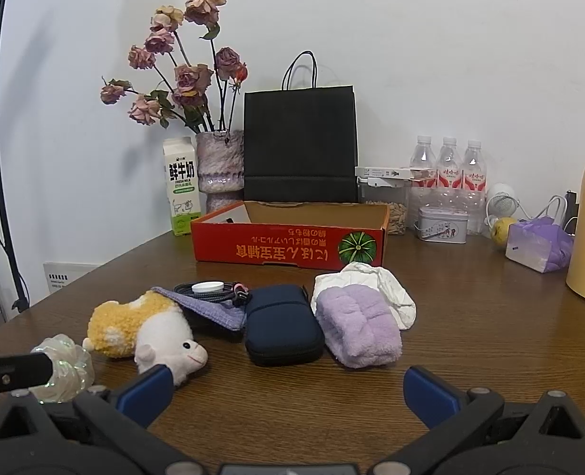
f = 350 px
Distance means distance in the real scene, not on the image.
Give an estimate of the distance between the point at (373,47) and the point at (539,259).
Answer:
Approximately 60.3 centimeters.
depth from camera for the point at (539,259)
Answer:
Approximately 52.0 centimeters.
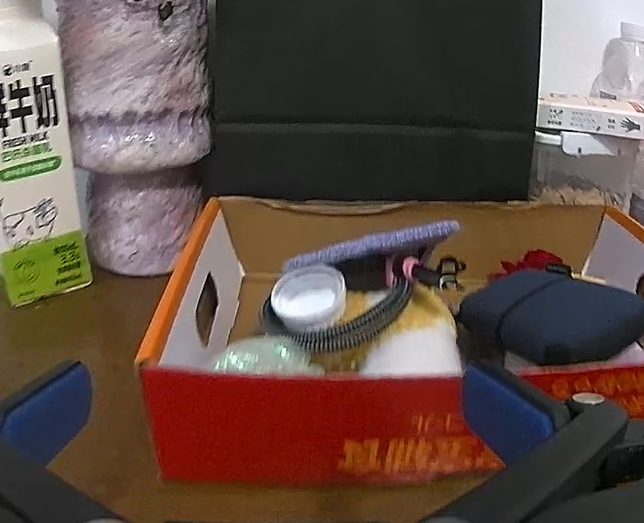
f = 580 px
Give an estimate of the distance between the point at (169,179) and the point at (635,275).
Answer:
Approximately 37.0 centimeters.
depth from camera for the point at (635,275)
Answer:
Approximately 39.4 centimeters.
